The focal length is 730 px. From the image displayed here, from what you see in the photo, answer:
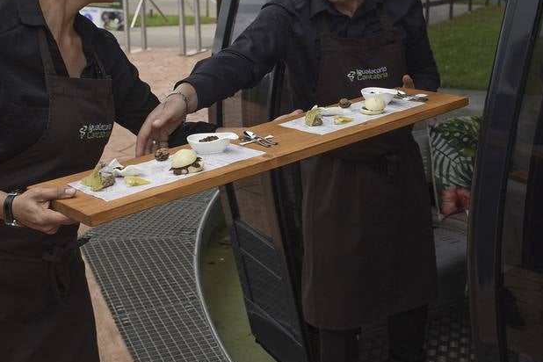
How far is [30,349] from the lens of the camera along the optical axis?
196cm

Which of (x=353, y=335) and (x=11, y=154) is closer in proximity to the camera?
(x=11, y=154)

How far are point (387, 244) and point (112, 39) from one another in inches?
48.5

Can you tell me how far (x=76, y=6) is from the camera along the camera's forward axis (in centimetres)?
186

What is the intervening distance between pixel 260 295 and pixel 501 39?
188cm

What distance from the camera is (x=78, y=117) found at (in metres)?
1.84

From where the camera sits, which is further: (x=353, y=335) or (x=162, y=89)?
(x=162, y=89)

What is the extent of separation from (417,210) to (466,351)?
2.96ft

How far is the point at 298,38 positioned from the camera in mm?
2562

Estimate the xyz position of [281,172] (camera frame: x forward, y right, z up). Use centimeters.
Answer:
(280, 4, 3)

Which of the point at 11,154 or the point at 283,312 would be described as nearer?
the point at 11,154

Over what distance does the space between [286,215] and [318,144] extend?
3.18 feet

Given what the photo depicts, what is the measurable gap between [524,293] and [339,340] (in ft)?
3.83

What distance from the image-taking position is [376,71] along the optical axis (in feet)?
8.58

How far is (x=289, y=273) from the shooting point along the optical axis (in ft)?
9.34

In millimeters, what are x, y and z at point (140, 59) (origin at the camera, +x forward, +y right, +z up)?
(12531, -2212, 2081)

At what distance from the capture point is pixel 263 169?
1751 millimetres

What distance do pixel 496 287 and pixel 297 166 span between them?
1156mm

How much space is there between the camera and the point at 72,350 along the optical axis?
207 cm

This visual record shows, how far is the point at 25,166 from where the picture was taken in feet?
6.02

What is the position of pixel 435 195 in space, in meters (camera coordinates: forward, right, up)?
(3.84, 0.88, -0.08)

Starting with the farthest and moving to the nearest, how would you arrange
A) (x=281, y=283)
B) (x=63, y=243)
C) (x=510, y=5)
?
1. (x=281, y=283)
2. (x=63, y=243)
3. (x=510, y=5)

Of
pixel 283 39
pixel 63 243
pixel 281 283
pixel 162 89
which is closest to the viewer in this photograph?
pixel 63 243
